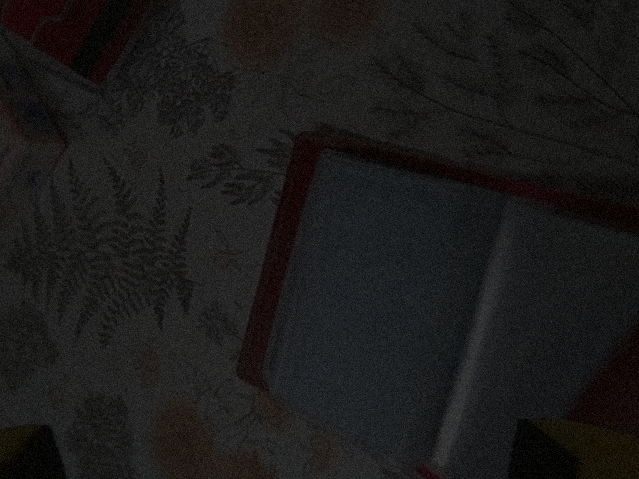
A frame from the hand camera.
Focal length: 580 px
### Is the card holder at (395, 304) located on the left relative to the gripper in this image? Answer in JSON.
{"estimate": false}

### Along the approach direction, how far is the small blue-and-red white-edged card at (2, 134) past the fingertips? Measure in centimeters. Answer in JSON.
{"estimate_cm": 23.2}

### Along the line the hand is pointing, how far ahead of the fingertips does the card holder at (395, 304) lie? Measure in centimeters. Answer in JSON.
{"estimate_cm": 9.6}

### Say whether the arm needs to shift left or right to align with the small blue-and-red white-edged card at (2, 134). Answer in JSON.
{"estimate": "left"}

